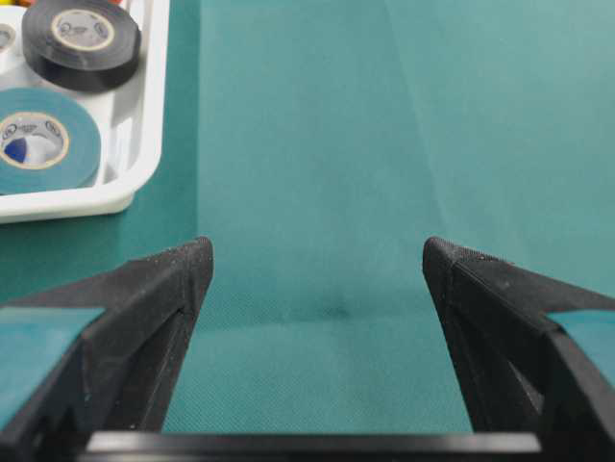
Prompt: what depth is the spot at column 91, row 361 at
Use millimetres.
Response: Depth: 98 millimetres.

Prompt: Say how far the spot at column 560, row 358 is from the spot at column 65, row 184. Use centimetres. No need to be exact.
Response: It comes to 29 centimetres.

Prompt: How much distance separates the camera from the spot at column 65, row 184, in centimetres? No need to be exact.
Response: Approximately 32 centimetres.

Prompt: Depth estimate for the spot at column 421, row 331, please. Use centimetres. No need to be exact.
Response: Maybe 29 centimetres.

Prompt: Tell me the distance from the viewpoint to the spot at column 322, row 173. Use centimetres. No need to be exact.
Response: The camera is 35 centimetres from the spot at column 322, row 173.

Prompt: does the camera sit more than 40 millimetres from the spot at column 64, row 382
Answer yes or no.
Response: Yes

